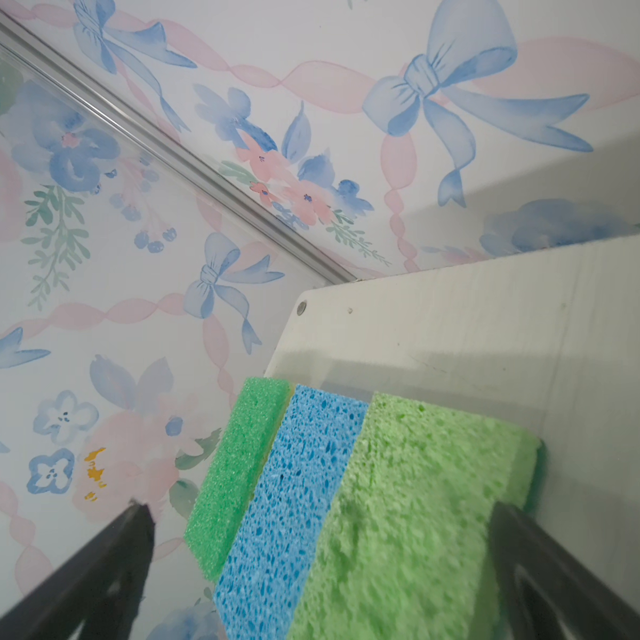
To bring the jaws onto the blue sponge at (271, 556) vertically in the wrist view, the gripper should travel 86 mm down.
The distance separating the light green sponge at (402, 572) from the fingertips is 40 mm.
Along where the gripper points, the separation between its tips and the blue sponge at (271, 556) is 46 mm.
Measured against the claw, the blue sponge at (271, 556) lies left.
